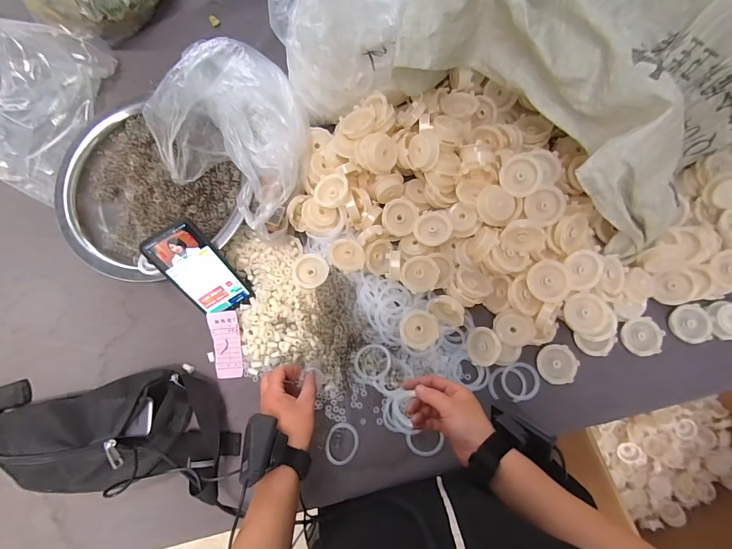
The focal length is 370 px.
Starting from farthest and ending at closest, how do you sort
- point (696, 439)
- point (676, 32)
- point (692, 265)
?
point (696, 439) > point (692, 265) > point (676, 32)

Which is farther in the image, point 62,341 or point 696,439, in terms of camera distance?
point 696,439

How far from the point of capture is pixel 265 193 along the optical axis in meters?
0.523

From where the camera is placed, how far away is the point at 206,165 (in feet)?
1.838

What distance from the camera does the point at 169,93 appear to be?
1.664ft

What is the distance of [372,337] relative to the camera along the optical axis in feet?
1.801

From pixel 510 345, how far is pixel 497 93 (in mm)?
391

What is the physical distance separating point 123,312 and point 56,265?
14.7cm

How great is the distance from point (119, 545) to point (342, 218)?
23.07 inches

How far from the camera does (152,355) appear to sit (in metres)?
0.578

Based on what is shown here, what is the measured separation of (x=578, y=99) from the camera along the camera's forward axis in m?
0.433

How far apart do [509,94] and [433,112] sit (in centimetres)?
14.5

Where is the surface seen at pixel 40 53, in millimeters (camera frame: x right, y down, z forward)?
(-581, -395, 658)

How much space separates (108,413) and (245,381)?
7.08 inches

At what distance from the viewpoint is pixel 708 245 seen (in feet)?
1.644

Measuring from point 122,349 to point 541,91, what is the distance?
0.718 meters

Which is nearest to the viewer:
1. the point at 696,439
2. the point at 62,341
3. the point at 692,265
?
the point at 692,265

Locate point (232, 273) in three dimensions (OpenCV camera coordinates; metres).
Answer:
(-0.202, 0.000, 0.556)

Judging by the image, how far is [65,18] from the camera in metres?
0.625

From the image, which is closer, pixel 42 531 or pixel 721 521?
pixel 42 531

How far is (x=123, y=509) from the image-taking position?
54.0cm

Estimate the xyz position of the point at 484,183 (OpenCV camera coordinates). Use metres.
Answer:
(0.166, -0.128, 0.519)

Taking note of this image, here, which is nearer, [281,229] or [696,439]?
[281,229]
